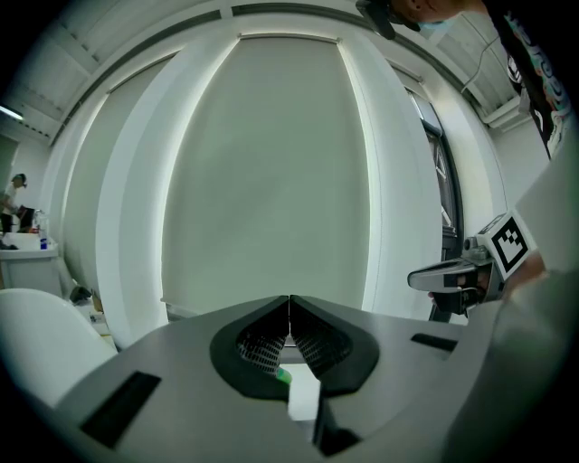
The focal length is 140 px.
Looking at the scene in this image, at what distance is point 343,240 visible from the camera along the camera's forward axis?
46.3cm

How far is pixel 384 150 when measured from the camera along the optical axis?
1.273 feet

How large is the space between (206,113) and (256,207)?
1.796 ft

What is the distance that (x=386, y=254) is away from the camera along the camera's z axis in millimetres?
382

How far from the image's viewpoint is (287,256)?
1.488 feet

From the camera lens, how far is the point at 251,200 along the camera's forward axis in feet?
1.498

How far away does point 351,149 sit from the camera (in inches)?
18.88

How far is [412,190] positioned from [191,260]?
754 mm

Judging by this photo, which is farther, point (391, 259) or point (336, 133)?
point (336, 133)

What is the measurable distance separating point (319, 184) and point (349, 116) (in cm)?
40.2

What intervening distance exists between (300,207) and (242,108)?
535 mm

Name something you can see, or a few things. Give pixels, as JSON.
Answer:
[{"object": "bottle", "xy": [283, 374]}]

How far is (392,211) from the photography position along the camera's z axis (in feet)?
1.217

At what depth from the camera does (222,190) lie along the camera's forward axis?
1.486 ft

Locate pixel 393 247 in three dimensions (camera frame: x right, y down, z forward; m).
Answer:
(0.317, 0.051, 0.359)

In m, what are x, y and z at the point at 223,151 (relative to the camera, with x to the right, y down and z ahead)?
(-0.257, -0.309, 0.459)
